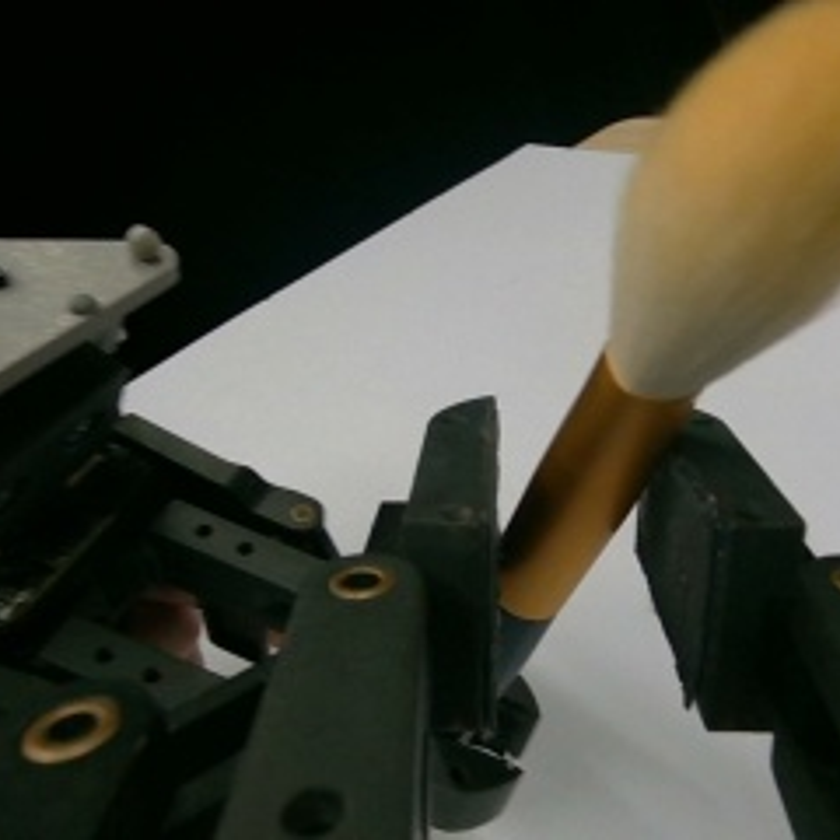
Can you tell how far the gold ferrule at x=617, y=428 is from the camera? Around 3 inches
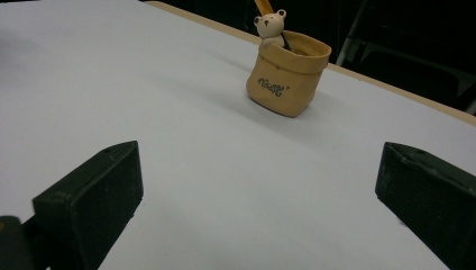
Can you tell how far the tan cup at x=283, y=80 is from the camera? Around 10 inches
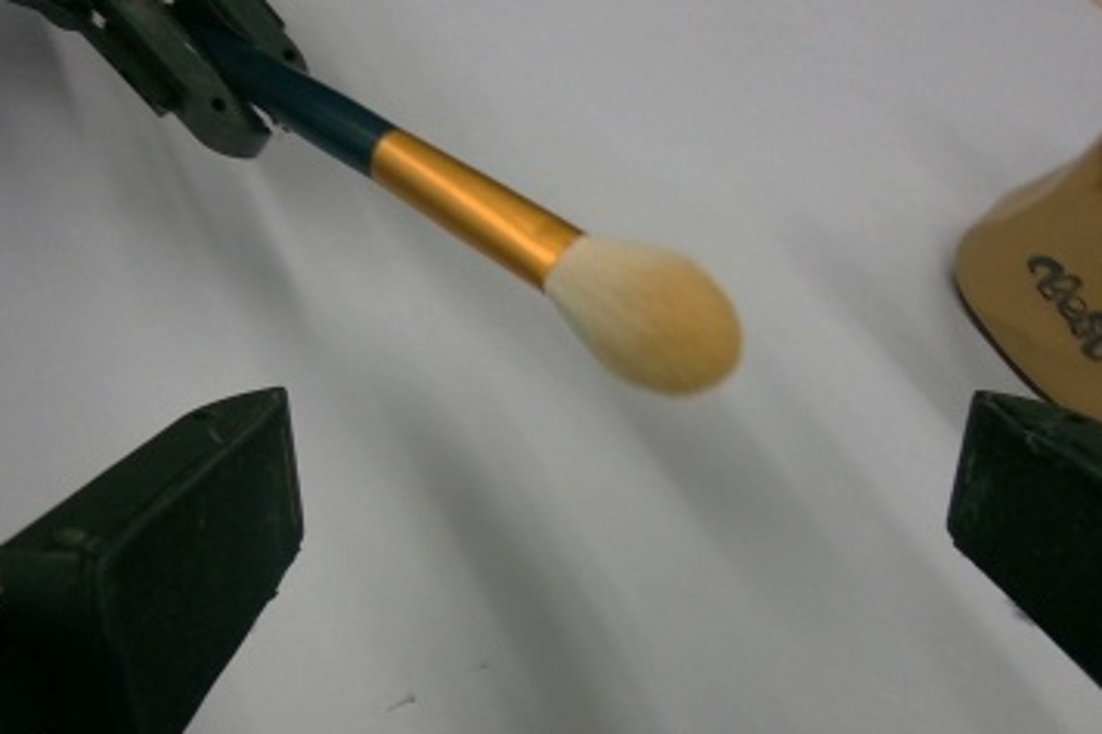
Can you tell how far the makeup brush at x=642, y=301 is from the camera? Around 5 inches
